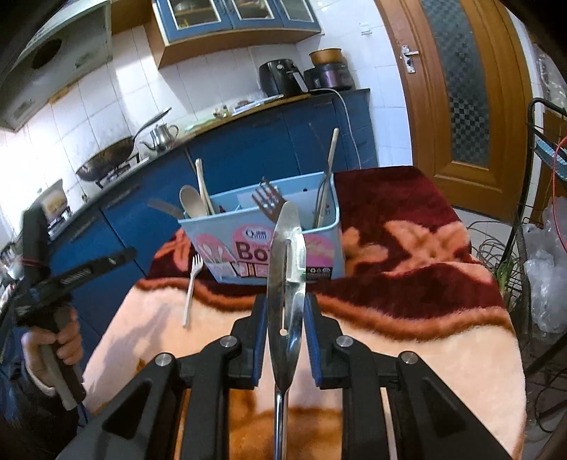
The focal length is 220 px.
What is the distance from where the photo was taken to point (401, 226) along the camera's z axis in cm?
27.6

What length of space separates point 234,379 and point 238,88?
152.1 centimetres

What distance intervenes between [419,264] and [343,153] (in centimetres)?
113.2

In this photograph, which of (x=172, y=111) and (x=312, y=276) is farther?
(x=172, y=111)

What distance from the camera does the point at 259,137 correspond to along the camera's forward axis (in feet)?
2.756

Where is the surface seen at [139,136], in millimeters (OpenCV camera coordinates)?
(-780, -590, 874)

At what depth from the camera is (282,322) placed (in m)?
0.111

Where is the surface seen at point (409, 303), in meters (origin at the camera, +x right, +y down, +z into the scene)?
(0.125, 0.058, 0.186)

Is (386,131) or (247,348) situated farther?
(386,131)

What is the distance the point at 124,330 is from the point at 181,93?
126.8 centimetres

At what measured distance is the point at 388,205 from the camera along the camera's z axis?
325 mm

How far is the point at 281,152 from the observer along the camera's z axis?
93.1cm

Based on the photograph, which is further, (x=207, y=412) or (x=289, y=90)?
(x=289, y=90)

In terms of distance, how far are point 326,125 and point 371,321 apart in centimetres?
112.7

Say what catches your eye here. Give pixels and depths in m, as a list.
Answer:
- steel utensil (286, 269): 0.125 m
- tabletop (408, 340): 0.159 m
- box (312, 255): 0.230 m
- dark fork (268, 202): 0.189 m
- wooden spoon (191, 202): 0.269 m

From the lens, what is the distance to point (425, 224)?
263 millimetres

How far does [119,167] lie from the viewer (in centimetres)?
71.5

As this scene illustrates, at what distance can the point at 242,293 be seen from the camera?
0.270 metres
